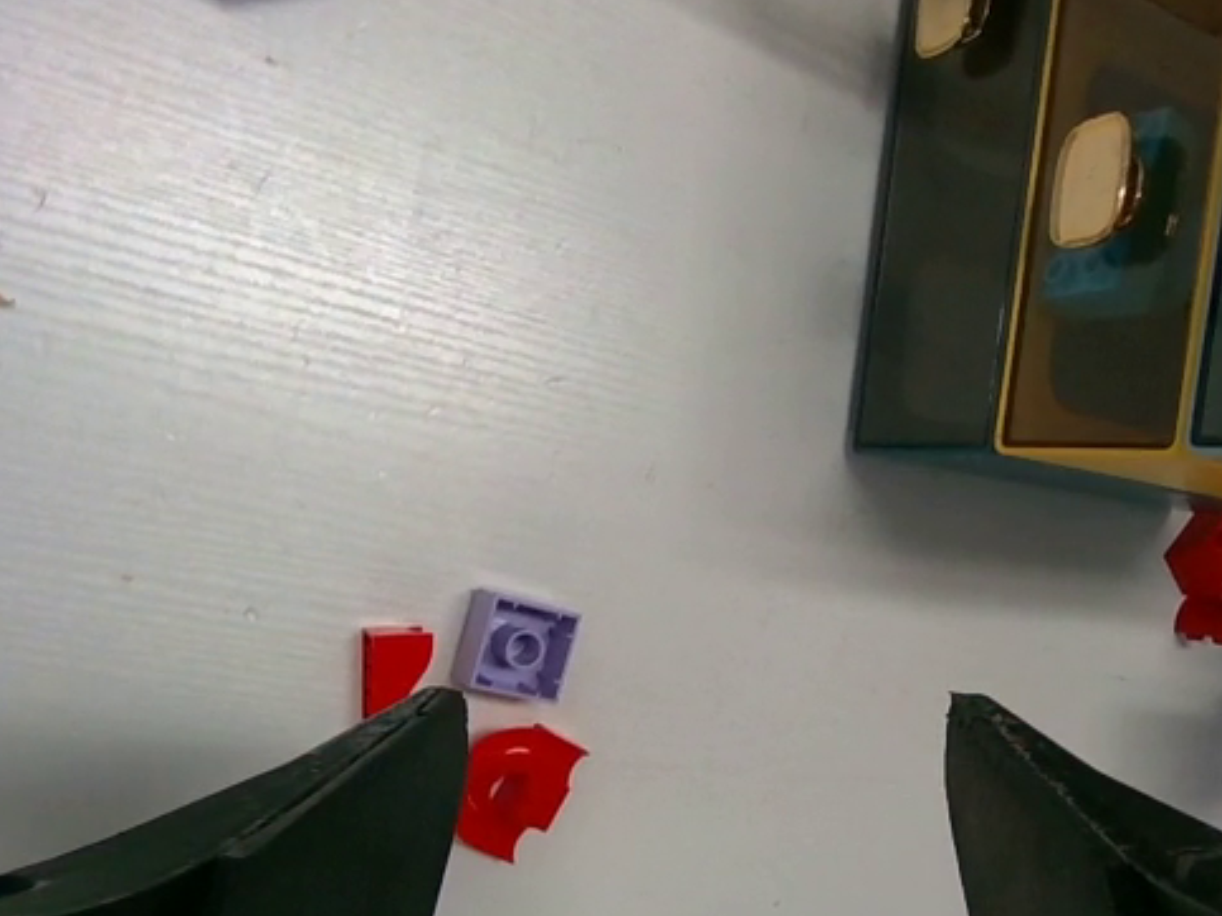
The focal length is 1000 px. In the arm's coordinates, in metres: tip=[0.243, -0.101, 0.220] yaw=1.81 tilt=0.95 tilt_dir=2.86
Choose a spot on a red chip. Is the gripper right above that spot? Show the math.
Red chip: at (395, 664)
Spot straight below the gripper: (361, 601)
Error right in the image ≈ 0.007 m
Error up in the image ≈ -0.019 m
Image right, in the arm's axes = (cos(yaw), sin(yaw)) = (cos(1.81), sin(1.81)) = (-0.237, 0.972)
Image up, in the arm's axes = (-sin(yaw), cos(yaw)) = (-0.972, -0.237)
Move = error right × image right + error up × image up = 0.007 × (-0.237, 0.972) + (-0.019) × (-0.972, -0.237) = (0.017, 0.011) m
Target = tip + move = (0.243, -0.101) + (0.017, 0.011) = (0.260, -0.090) m
Length of the move = √(0.017² + 0.011²) = 0.02025 m
Lined up (within 0.02 m)? 0.02025 ≥ 0.02, so no
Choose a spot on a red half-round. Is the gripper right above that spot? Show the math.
Red half-round: at (517, 788)
Spot straight below the gripper: (361, 601)
Error right in the image ≈ 0.047 m
Error up in the image ≈ -0.067 m
Image right, in the arm's axes = (cos(yaw), sin(yaw)) = (cos(1.81), sin(1.81)) = (-0.237, 0.972)
Image up, in the arm's axes = (-sin(yaw), cos(yaw)) = (-0.972, -0.237)
Move = error right × image right + error up × image up = 0.047 × (-0.237, 0.972) + (-0.067) × (-0.972, -0.237) = (0.054, 0.062) m
Target = tip + move = (0.243, -0.101) + (0.054, 0.062) = (0.297, -0.039) m
Length of the move = √(0.054² + 0.062²) = 0.082 m
Lined up (within 0.02 m)? 0.082 ≥ 0.02, so no
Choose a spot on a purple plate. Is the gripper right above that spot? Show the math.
Purple plate: at (517, 646)
Spot straight below the gripper: (361, 601)
Error right in the image ≈ 0.047 m
Error up in the image ≈ -0.017 m
Image right, in the arm's axes = (cos(yaw), sin(yaw)) = (cos(1.81), sin(1.81)) = (-0.237, 0.972)
Image up, in the arm's axes = (-sin(yaw), cos(yaw)) = (-0.972, -0.237)
Move = error right × image right + error up × image up = 0.047 × (-0.237, 0.972) + (-0.017) × (-0.972, -0.237) = (0.005, 0.050) m
Target = tip + move = (0.243, -0.101) + (0.005, 0.050) = (0.248, -0.051) m
Length of the move = √(0.005² + 0.050²) = 0.050 m
Lined up (within 0.02 m)? 0.050 ≥ 0.02, so no
